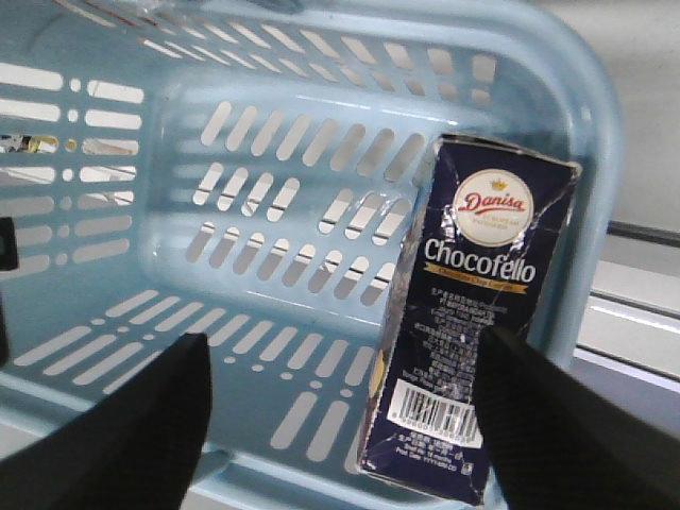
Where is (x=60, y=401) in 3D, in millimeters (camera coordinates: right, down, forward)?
(-121, 70, 228)

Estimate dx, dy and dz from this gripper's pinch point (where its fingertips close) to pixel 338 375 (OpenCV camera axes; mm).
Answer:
(-2, 41, 154)

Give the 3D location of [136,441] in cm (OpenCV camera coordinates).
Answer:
(-2.9, 2.9, 7.6)

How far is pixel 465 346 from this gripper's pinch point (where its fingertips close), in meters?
0.059

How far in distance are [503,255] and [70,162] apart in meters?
0.253

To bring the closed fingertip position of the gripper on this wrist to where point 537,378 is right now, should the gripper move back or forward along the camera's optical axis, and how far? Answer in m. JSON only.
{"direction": "back", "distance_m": 0.028}

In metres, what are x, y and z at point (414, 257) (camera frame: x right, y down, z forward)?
(0.023, 0.006, 0.168)

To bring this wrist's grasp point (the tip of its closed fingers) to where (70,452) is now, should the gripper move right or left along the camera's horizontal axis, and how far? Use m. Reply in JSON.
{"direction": "left", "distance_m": 0.036}

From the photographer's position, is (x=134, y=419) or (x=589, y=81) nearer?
(x=134, y=419)

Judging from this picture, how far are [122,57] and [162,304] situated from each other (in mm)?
148

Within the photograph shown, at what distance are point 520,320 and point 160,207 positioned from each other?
266mm

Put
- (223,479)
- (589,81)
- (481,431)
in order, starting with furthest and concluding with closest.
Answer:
(223,479) > (589,81) > (481,431)

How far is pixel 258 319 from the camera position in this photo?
1.076 feet

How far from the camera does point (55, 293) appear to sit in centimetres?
29.4

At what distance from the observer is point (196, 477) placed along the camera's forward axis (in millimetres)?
194

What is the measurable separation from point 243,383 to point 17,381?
98 mm

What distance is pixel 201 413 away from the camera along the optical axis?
0.106 metres

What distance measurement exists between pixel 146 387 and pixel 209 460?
12.4cm

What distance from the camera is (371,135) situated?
30.3 centimetres

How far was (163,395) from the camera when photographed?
0.088m

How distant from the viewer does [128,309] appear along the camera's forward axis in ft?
1.059

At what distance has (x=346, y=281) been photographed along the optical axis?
320 millimetres

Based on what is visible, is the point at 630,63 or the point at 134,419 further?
the point at 630,63

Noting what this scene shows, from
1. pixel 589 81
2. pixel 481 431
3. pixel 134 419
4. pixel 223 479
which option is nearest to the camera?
pixel 134 419

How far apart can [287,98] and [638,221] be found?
0.210 metres

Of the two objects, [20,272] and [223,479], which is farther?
[20,272]

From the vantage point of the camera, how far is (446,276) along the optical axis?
164 millimetres
